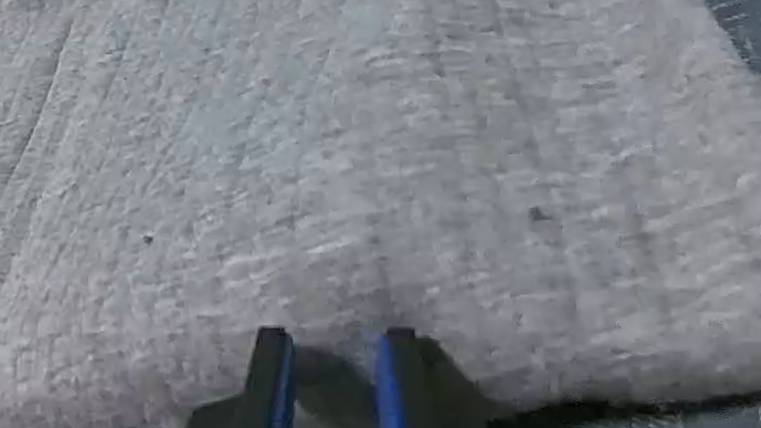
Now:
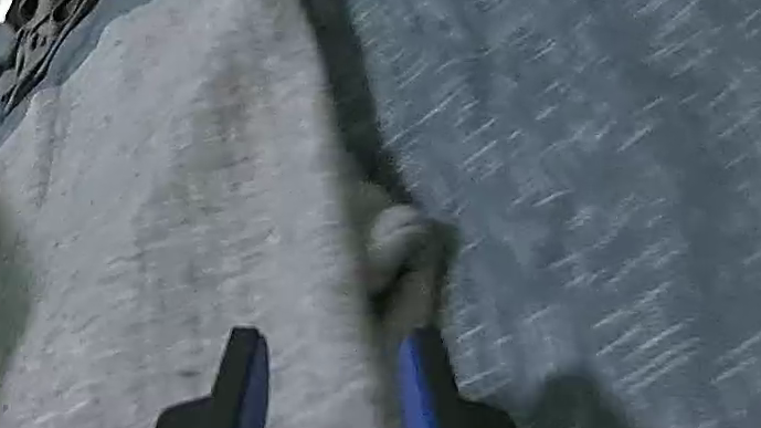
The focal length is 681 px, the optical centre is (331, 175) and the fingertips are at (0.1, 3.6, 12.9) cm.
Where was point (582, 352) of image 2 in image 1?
out of view
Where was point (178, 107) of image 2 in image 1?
out of view
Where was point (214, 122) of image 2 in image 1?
out of view
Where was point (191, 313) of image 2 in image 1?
[524, 137]
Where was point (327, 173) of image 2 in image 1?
[703, 10]
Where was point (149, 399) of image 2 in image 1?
[480, 244]
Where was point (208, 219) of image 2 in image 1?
[522, 32]
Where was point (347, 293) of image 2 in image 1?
out of view
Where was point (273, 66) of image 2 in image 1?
out of view
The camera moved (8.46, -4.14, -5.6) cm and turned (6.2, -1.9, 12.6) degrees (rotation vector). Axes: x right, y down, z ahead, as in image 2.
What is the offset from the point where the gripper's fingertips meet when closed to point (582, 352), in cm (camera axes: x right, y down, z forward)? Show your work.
Match in image 1: out of view, so can't triangulate
Depth by eye ≈ 14.5 cm
Right of the camera ≈ 5.8 cm
Down from the camera ≈ 4.1 cm
From the fingertips = (right, down, depth) - fingertips = (5.8, 4.1, 14.5) - (0.1, 3.6, 12.9) = (5.7, 0.5, 1.6) cm
Between the fingers? no
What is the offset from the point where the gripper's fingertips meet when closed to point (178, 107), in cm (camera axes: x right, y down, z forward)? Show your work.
Match in image 1: out of view, so can't triangulate
Depth by eye ≈ 26.6 cm
Right of the camera = (x - centre x) · depth / focal length = (178 - 331) · 26.6 / 681 = -6.0 cm
Down from the camera = (y - centre y) · depth / focal length = (107 - 175) · 26.6 / 681 = -2.7 cm
From the fingertips = (right, down, depth) - fingertips = (-6.0, -2.7, 26.6) - (0.1, 3.6, 12.9) = (-6.1, -6.3, 13.7) cm
Between the fingers? no
